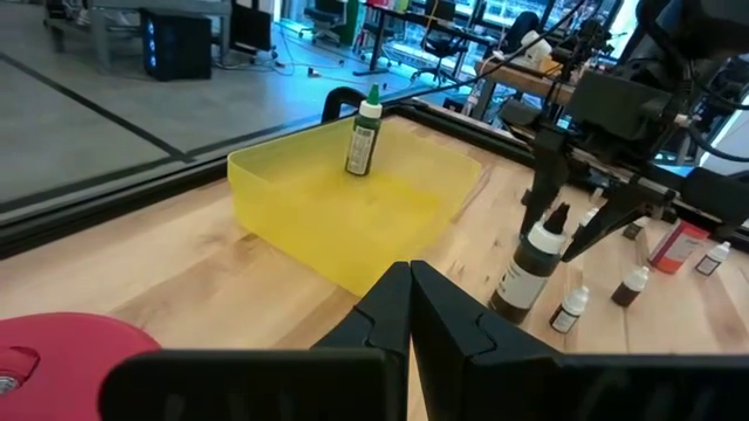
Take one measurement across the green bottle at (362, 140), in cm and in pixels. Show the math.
Real size ≈ 11.9 cm
Endpoints: (354, 174), (376, 84)
Size in pixels = √((376 - 354)² + (174 - 84)²) = 93 px
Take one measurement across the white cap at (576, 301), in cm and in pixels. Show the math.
Real size ≈ 2.6 cm
Endpoints: (567, 311), (588, 290)
Size in pixels = √((588 - 567)² + (311 - 290)²) = 30 px
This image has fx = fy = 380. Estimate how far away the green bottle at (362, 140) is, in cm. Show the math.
Depth = focal length · real size / size in pixels = 380 · 11.9 / 93 = 48.6 cm
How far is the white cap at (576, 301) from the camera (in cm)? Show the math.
Depth = focal length · real size / size in pixels = 380 · 2.6 / 30 = 32.9 cm
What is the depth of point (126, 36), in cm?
365.4
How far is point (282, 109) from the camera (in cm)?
316.1
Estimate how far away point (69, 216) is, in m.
0.307
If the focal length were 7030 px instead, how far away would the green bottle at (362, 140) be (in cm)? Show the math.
Depth = focal length · real size / size in pixels = 7030 · 11.9 / 93 = 899.5 cm
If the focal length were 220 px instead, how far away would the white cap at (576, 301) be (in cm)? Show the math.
Depth = focal length · real size / size in pixels = 220 · 2.6 / 30 = 19.1 cm
